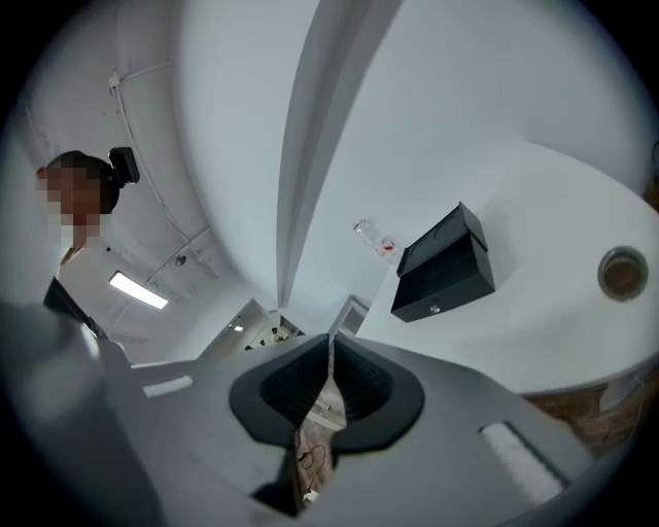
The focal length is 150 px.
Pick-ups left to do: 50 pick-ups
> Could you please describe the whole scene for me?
This is a wide fisheye view of a white-walled room, with a gripper's dark jaws in the foreground. A pale table on the right holds a few items, and a person with a blurred face and a device on their head is on the left. A bright ceiling light and some more people can be seen in the background.
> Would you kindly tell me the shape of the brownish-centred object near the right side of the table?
It is round.
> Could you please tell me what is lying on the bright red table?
The table is actually white, and a dark box, a clear plastic item and a round object are on it.
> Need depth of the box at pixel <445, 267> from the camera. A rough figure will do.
It's roughly 35 cm from the lens.
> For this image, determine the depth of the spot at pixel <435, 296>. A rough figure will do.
Looks like 27 cm.
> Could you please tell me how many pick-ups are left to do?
There are 50 pick-ups left to do.
